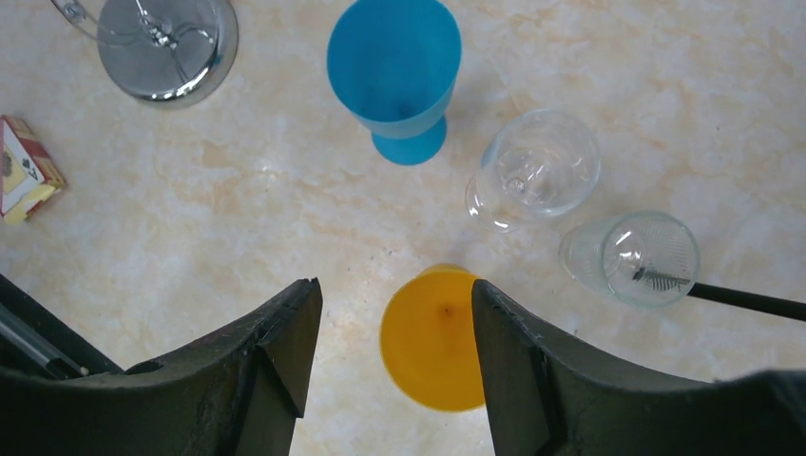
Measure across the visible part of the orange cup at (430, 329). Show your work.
Physical size ≈ 8.1 cm
Edge pixels: (427, 268), (434, 408)
Apparent size = √((434 − 427)² + (408 − 268)²) = 140 px
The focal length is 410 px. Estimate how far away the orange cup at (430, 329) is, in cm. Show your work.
Distance from the camera = focal length × physical size / apparent size = 410 × 8.1 / 140 = 23.7 cm
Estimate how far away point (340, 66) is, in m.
0.258
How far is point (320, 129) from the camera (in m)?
0.419
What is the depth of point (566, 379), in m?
0.067
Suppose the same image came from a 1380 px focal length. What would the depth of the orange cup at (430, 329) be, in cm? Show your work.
Distance from the camera = focal length × physical size / apparent size = 1380 × 8.1 / 140 = 79.8 cm
